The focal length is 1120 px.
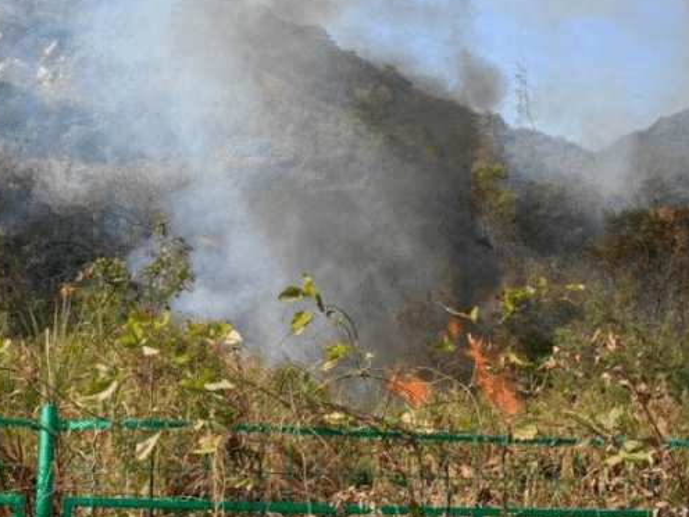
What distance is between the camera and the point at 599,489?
137 inches

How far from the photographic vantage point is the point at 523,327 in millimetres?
19887

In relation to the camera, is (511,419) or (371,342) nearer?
(511,419)

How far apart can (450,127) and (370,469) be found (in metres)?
28.2

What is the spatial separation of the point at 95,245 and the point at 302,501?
1925 cm

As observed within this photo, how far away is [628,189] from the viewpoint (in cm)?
2898

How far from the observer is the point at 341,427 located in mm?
2977

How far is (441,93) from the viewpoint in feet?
104

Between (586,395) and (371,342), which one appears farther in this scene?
(371,342)

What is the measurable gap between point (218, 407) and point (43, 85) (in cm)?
2829

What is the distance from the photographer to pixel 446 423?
12.9ft

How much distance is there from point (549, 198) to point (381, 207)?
440 cm

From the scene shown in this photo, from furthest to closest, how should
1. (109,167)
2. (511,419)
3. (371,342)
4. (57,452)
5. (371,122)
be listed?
(371,122)
(109,167)
(371,342)
(511,419)
(57,452)

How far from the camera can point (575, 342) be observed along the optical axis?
43.2ft

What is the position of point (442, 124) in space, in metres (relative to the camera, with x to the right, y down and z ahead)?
(2.59, -3.62, 30.82)

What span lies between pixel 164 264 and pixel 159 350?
33.4ft

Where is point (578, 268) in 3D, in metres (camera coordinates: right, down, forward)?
(4.65, 0.21, 23.30)

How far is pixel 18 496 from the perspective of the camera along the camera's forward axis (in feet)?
8.65

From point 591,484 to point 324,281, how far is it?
61.5ft

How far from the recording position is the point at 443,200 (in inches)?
1058

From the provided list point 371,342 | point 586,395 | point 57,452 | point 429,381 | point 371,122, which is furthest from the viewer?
point 371,122

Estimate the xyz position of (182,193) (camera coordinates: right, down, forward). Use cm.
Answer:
(-352, -141, 2413)

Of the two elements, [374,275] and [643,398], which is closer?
[643,398]
